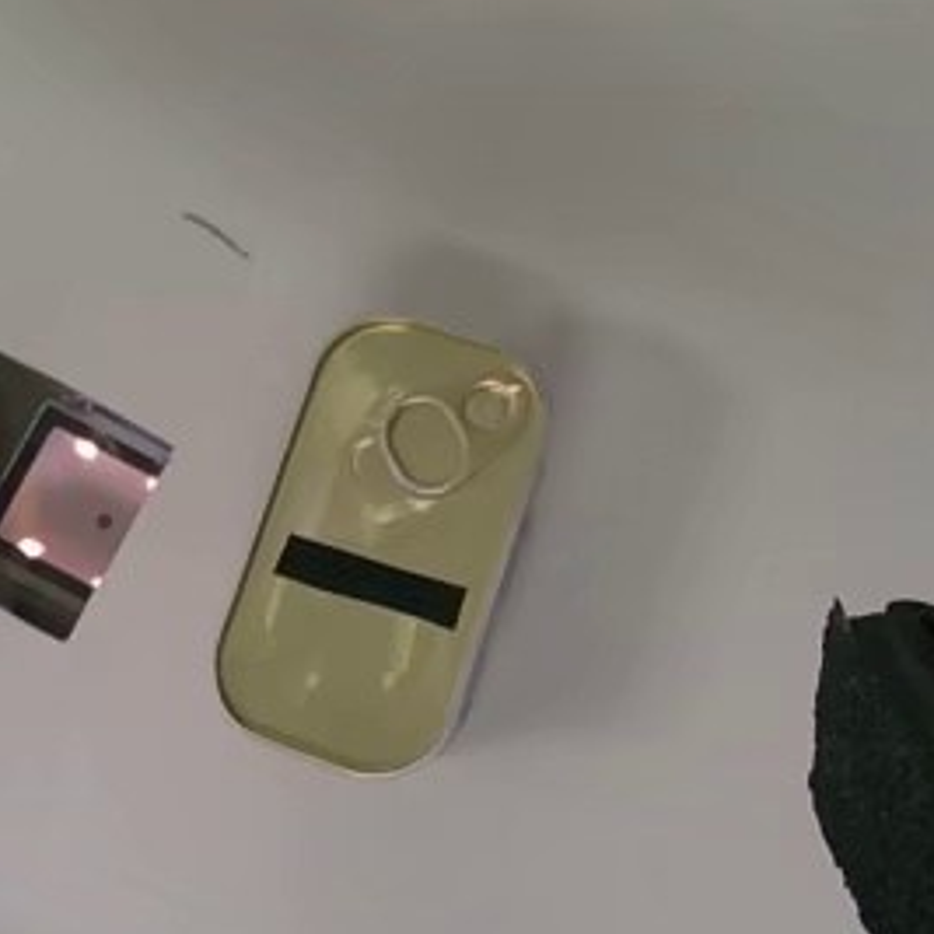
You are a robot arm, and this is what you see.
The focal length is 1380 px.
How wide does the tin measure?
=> Close to 6 cm.
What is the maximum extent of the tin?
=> Maybe 10 cm.
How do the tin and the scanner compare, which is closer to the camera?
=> I'd say the tin.
